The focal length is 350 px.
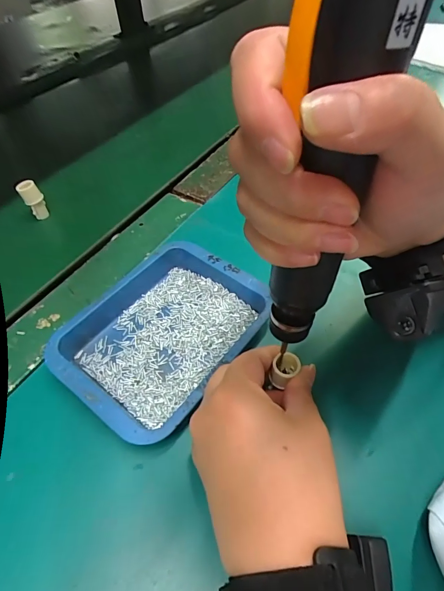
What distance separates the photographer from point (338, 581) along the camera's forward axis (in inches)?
5.53

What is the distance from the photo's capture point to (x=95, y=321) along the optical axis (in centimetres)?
29.4

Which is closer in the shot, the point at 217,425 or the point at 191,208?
the point at 217,425

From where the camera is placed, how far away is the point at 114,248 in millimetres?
358

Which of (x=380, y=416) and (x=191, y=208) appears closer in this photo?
(x=380, y=416)

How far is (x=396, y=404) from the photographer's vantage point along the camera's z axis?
0.868 feet

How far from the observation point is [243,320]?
297 millimetres

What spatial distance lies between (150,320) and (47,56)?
65.4cm

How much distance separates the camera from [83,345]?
0.939ft

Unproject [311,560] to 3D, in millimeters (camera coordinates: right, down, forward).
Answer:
(37, 109, 146)

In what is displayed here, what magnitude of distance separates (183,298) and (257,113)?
213 millimetres

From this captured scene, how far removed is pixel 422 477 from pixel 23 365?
0.978 ft

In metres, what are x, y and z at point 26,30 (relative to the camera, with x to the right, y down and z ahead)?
(-0.396, -0.538, 0.719)

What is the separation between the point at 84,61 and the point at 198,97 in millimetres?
247

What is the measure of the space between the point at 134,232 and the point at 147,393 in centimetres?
17.9

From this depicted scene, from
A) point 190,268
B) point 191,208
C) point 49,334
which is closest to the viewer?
point 49,334

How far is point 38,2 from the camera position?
70.04 inches

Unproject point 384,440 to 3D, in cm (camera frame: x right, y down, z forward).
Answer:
(11.4, 10.2, 24.9)

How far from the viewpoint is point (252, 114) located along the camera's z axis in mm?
114

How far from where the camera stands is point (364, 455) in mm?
243

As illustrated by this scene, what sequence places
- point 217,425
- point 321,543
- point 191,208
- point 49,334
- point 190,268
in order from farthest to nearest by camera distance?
1. point 191,208
2. point 190,268
3. point 49,334
4. point 217,425
5. point 321,543

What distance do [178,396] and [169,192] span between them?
0.248 meters

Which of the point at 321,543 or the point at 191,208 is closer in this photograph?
the point at 321,543
